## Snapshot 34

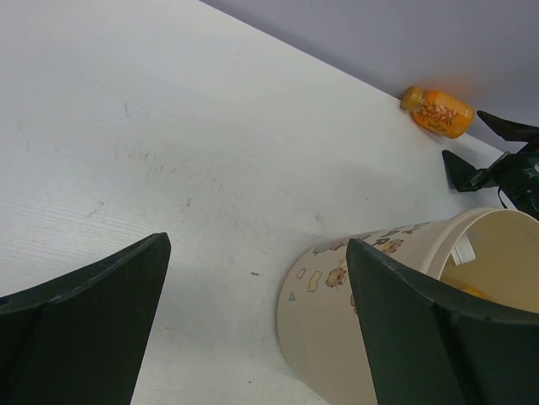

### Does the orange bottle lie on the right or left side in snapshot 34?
right

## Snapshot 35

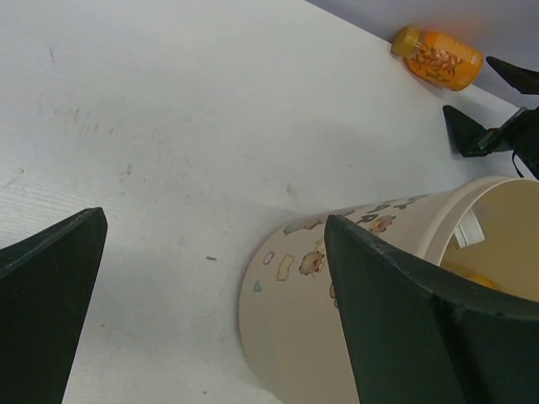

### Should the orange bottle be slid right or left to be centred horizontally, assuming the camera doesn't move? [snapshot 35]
left

